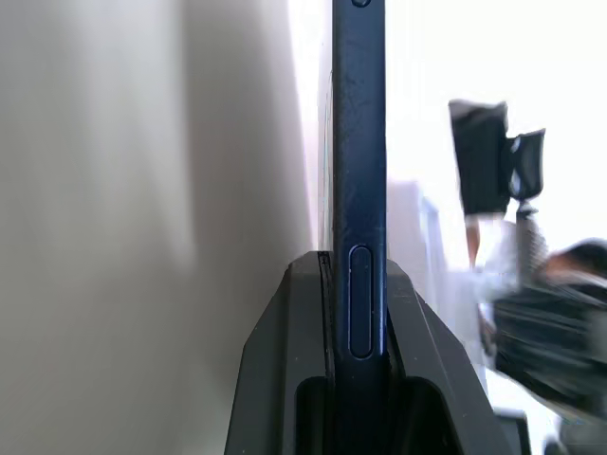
**Need to know the nearer one: the point at (191,206) or the point at (363,157).**
the point at (363,157)

**In this picture, how far from the camera is the point at (171,100)?**
about 11.1 cm

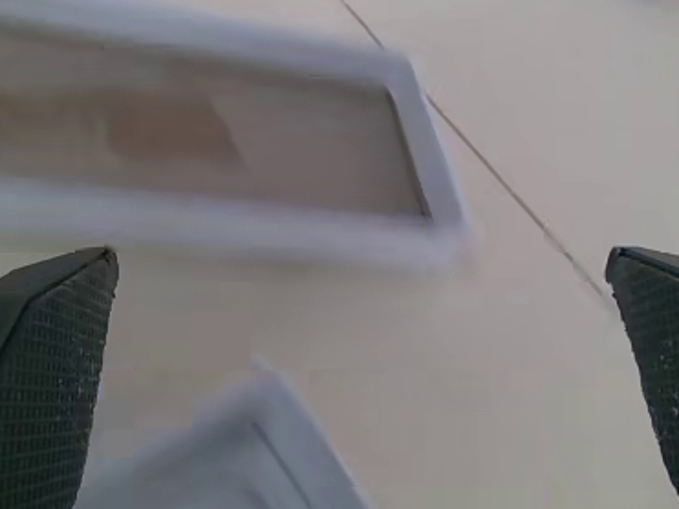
**Need to know the nearer one: the point at (559,259) or the point at (19,299).**
the point at (19,299)

**In this picture, how far from the camera is the point at (249,480)?**
about 19.6 cm

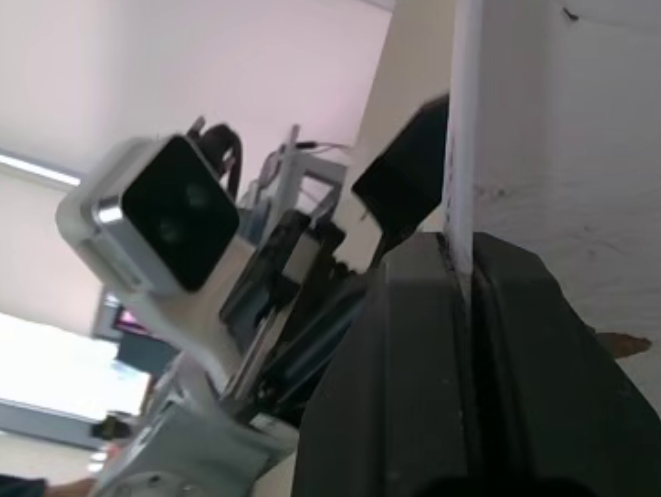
**Need to know the nearer one: the point at (203,452) or the point at (316,408).**
the point at (316,408)

**In this picture, how far from the camera is the point at (612,265)?**
about 11.3 cm

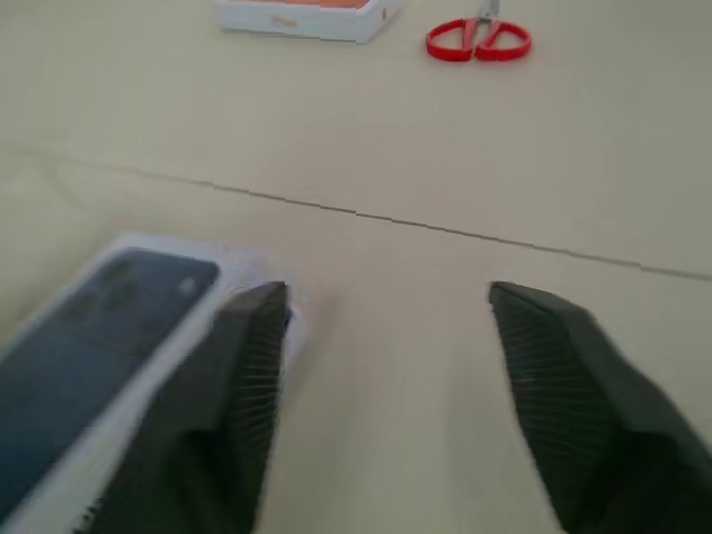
**Need to know the nearer one: the point at (112,247) or the point at (550,476).**
the point at (550,476)

**In this picture, how far from the camera is the point at (630,384)?**
about 6.2 cm

